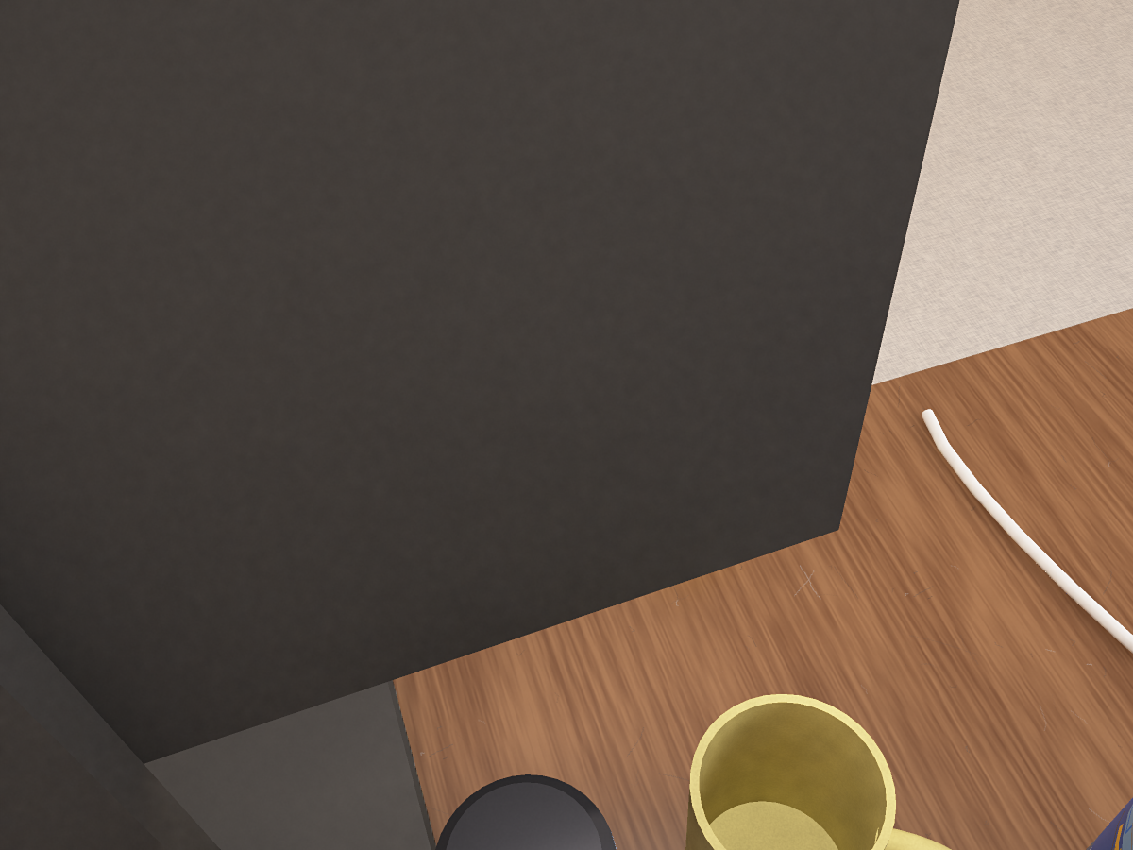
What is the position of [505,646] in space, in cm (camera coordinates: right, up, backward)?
(-2.8, -10.2, -50.1)

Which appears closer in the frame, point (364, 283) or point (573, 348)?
point (364, 283)

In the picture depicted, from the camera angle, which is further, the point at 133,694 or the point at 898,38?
the point at 133,694

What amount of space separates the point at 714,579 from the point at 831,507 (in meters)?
0.123

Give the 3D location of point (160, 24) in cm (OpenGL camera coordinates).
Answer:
(-7.3, 7.2, -19.7)

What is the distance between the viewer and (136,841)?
1.178 feet

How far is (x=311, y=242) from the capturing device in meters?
0.242

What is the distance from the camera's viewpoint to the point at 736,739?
39.0 cm

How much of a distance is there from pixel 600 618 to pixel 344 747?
5.03 inches

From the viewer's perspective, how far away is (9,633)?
0.958ft

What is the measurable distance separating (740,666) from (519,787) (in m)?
0.190

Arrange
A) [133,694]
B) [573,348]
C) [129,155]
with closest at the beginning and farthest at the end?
1. [129,155]
2. [573,348]
3. [133,694]

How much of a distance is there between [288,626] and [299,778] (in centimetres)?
14.1

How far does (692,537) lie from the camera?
1.273ft

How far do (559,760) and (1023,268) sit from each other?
1738 mm

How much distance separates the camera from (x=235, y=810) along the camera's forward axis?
449 millimetres

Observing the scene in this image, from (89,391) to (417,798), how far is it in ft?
0.849

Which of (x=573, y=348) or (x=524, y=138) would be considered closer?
(x=524, y=138)

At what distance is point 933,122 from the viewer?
2230 millimetres

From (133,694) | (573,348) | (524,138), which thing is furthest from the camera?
(133,694)

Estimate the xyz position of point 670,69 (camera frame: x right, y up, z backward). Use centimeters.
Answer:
(2.3, 7.8, -24.0)

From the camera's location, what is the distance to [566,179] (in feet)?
0.830

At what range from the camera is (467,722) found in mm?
479
